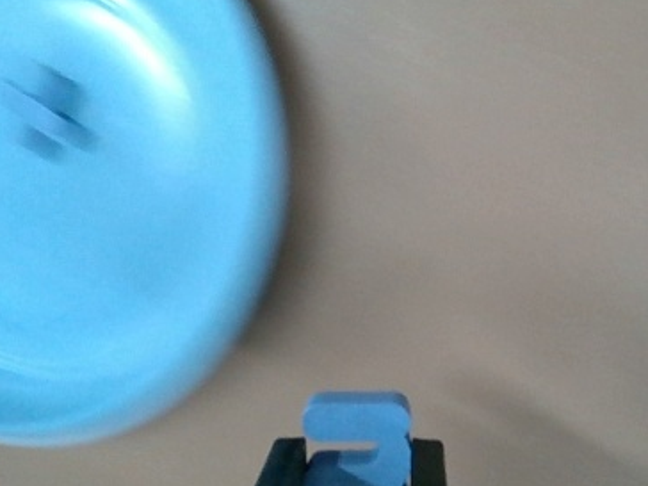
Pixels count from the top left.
Prompt: I want to know how far the small blue letter near x=356, y=472 is from the camera. Measure in inches. Answer in JSON.
Response: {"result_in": 5.7}

Prompt: I want to know how far pixel x=196, y=244 is from the camera. Measure in inches. Answer in JSON.
Response: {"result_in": 9.4}

Prompt: I want to know how far pixel x=595, y=9 is from the camera. Measure in inches. Answer in JSON.
Response: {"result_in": 8.0}

Prompt: I want to know how far pixel x=401, y=310 is from the camera. Measure in inches. Answer in JSON.
Response: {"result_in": 9.1}

Prompt: I want to know how far pixel x=330, y=59 is from the camera. Measure in inches. Answer in JSON.
Response: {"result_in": 8.9}

Prompt: I want to know how far pixel x=198, y=155 is from the camera. Measure in inches. Answer in JSON.
Response: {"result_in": 9.3}

Prompt: Estimate the distance between the camera and pixel x=638, y=38. Measure in inches. Answer in JSON.
Response: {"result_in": 7.9}

Prompt: Is pixel x=32, y=419 nearer than 15 in to the camera or not? Answer in JSON.
Response: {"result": true}

